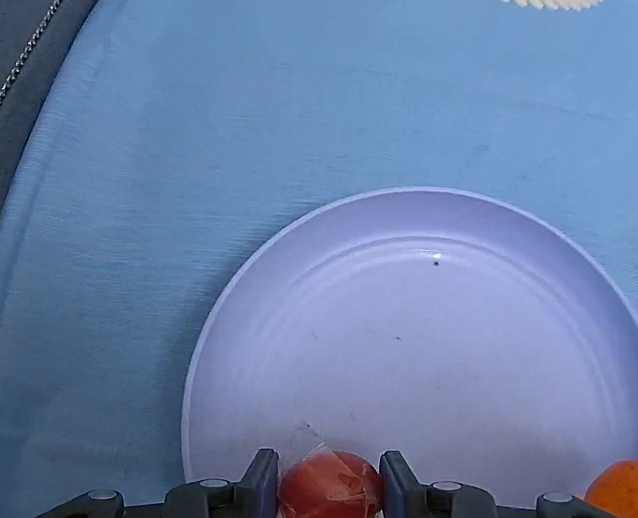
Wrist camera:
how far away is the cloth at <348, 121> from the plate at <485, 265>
105 mm

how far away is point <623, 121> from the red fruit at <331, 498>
298 mm

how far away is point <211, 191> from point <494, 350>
145 mm

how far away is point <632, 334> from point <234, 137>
209 mm

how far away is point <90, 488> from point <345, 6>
309 mm

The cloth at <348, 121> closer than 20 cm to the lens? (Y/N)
N

